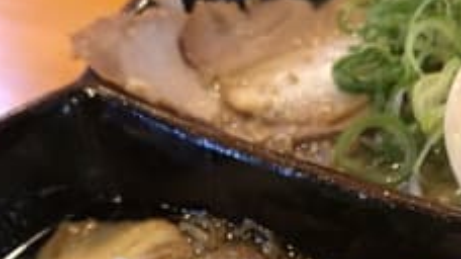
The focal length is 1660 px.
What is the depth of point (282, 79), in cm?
35.1
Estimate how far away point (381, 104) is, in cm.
33.6
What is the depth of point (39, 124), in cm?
31.9
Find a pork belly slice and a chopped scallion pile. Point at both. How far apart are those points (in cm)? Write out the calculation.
Pork belly slice: pixel (148, 55), depth ≈ 34.4 cm
Chopped scallion pile: pixel (459, 27), depth ≈ 33.5 cm
Difference in the image plane ≈ 6.4 cm
Depth difference = 34.4 - 33.5 = 0.9 cm
Total distance = √(difference in the image plane² + depth difference²) = √(6.4² + 0.9²) = 6.5 cm
